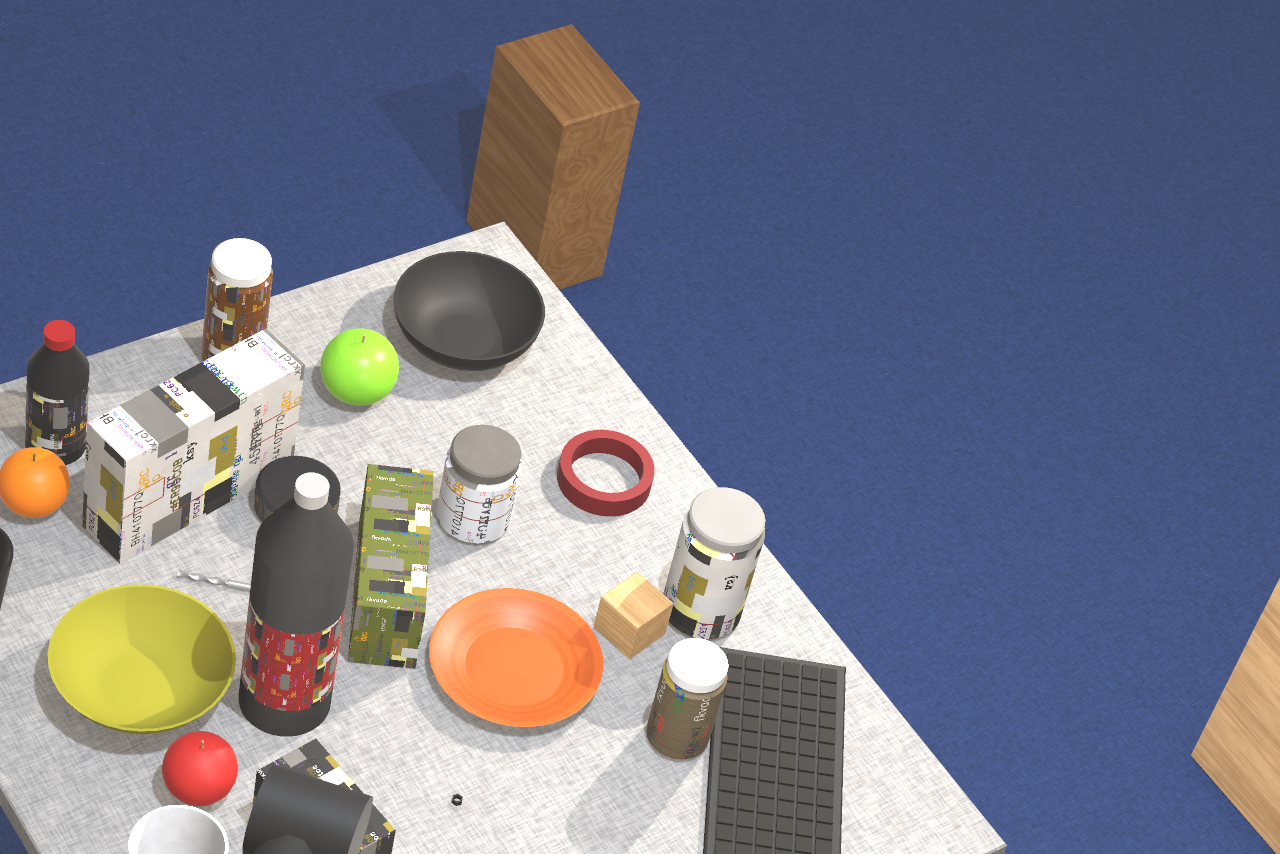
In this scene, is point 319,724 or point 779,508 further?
point 779,508

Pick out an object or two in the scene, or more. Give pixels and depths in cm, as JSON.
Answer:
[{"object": "bottle", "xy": [295, 612], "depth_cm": 270.3}, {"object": "keyboard", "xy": [776, 758], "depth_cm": 289.6}]

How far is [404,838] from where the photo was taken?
278.3cm

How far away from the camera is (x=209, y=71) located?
15.580 ft

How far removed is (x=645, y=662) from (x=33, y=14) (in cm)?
222.8

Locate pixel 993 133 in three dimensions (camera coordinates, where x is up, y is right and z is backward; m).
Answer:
(0.485, 0.584, -4.964)

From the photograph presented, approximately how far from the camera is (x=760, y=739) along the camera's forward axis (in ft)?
9.555

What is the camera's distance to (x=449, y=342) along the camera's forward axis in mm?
3219

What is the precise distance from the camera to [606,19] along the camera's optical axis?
4998mm

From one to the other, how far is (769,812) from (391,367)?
62.6 centimetres

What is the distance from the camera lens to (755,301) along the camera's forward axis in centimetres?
460.0

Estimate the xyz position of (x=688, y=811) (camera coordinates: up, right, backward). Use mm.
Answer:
(-366, 46, -2857)

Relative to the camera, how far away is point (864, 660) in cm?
415.2

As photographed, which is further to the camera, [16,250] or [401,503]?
[16,250]

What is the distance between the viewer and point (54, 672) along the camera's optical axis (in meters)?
2.792

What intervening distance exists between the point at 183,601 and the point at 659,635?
0.472 meters

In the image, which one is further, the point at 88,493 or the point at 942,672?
the point at 942,672

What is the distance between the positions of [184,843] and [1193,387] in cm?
236.4
